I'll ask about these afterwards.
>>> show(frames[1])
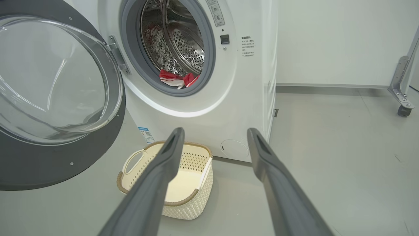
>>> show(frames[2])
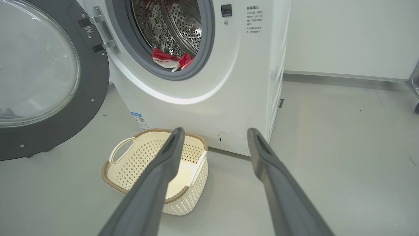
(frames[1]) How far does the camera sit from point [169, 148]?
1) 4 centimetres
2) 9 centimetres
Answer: 2)
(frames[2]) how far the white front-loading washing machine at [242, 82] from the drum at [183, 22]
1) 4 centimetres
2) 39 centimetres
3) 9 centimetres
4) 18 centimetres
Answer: 2)
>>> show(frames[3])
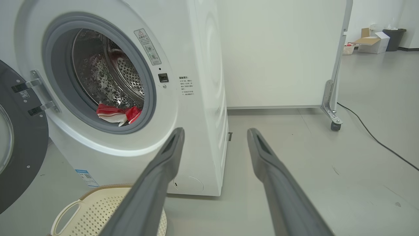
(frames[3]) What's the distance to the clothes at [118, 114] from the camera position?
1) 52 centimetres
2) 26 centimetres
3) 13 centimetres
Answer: 1)
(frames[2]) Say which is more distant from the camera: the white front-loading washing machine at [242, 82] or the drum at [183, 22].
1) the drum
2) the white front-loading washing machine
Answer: 1)
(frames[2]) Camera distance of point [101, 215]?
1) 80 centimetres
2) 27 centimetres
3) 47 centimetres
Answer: 3)
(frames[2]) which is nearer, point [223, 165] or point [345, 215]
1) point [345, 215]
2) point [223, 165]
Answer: 1)
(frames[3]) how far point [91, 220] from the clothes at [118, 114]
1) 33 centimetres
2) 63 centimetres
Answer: 1)
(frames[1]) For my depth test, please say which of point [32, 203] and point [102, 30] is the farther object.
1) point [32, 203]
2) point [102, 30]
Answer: 1)
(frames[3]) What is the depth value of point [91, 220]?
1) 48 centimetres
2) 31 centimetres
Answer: 1)
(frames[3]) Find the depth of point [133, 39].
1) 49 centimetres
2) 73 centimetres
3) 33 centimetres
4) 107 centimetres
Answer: 3)
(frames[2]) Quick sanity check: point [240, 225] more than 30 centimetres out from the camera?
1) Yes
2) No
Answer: 1)
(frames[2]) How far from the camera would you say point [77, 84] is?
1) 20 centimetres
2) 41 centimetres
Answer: 2)
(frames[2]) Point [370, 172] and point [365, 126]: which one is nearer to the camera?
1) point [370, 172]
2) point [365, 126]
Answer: 1)
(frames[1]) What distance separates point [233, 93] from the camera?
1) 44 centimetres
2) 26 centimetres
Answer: 1)
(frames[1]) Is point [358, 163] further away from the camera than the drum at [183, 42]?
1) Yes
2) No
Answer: 2)
